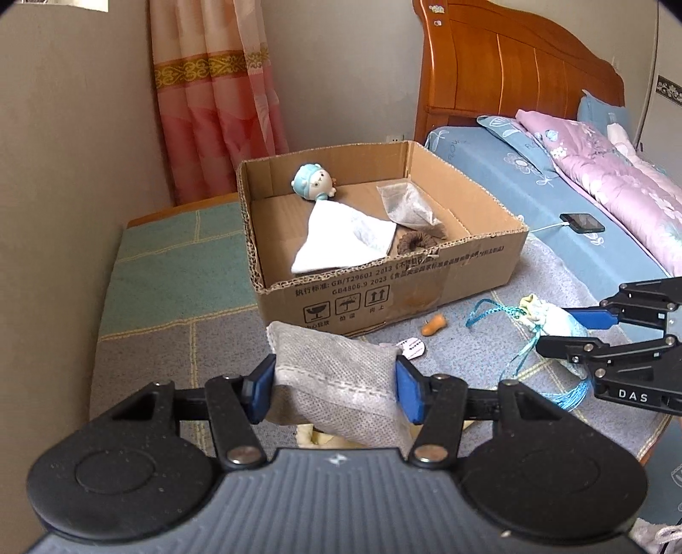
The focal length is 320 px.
Out of the surface at [201, 249] and the cardboard box at pixel [384, 273], closest to the camera is the cardboard box at pixel [384, 273].
The depth gap between the surface at [223, 337] and the farther surface at [187, 226] is 11.8 centimetres.
The depth of the surface at [399, 131] is 125.3 centimetres.
Measured from the camera, the farther of the surface at [195, 159] and the surface at [308, 87] is the surface at [308, 87].
The distance of the cardboard box at pixel [384, 273] from the surface at [187, 226] is about 28.8 centimetres.
The real-world distance between the surface at [446, 216] and the surface at [195, 159] is approximately 63.6 centimetres.
The distance between the lens and the surface at [446, 216] is 37.3 centimetres.
